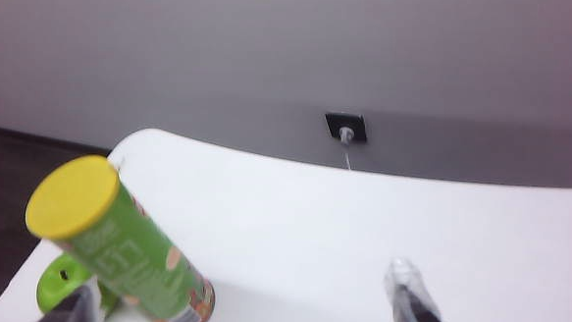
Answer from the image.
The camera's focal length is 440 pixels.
To come at the apple from its side facing away from the gripper, should you approach it from its left or right, in the camera's view? left
Which direction, left or right, do you sweep the apple to get it farther from the gripper, as the camera sees it? left
